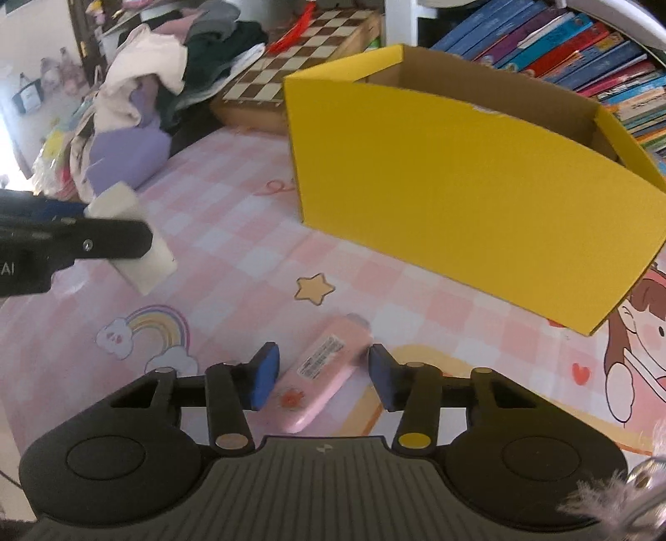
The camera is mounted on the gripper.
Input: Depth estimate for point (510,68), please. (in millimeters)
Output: Depth: 321mm.
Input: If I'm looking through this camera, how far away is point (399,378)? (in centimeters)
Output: Close to 9.9cm.
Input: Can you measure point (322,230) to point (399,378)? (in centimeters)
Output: Close to 15.6cm.
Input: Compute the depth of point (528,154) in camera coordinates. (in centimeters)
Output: Around 11.2cm.
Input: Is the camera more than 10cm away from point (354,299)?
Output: Yes.
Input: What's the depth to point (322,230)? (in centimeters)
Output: I'd estimate 23.6cm.
